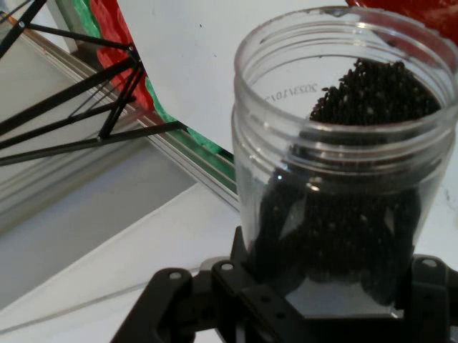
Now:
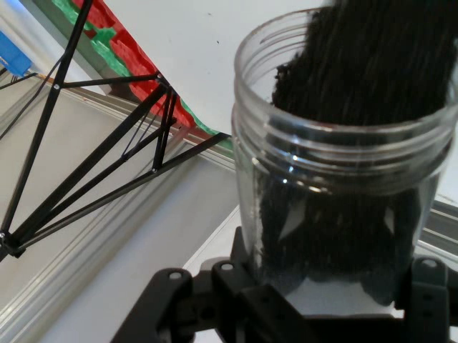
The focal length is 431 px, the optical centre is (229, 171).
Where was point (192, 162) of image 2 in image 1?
[139, 146]
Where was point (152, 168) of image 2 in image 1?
[98, 138]
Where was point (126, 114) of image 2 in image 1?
[82, 78]
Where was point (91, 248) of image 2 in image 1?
[8, 202]
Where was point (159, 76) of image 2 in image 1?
[131, 48]
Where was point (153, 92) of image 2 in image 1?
[119, 63]
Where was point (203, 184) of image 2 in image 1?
[144, 169]
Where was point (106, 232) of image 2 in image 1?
[28, 190]
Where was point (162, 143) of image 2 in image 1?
[114, 118]
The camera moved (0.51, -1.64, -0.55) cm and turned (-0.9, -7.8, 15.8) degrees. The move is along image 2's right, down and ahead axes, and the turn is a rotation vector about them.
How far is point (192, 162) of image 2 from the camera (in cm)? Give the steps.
Match in image 1: (139, 146)
Lens distortion: small
Without the rotation = (139, 146) rotated by (0.9, 7.8, -15.8) degrees = (194, 157)
Parallax in y = 157 - 162 = -5 px, too small to triangulate
Estimated depth ≈ 112.2 cm
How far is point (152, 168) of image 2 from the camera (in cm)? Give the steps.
Match in image 1: (98, 138)
Lens distortion: small
Without the rotation = (98, 138) rotated by (0.9, 7.8, -15.8) degrees = (154, 160)
Parallax in y = 160 - 168 = -8 px, too small to triangulate
Estimated depth ≈ 79.3 cm
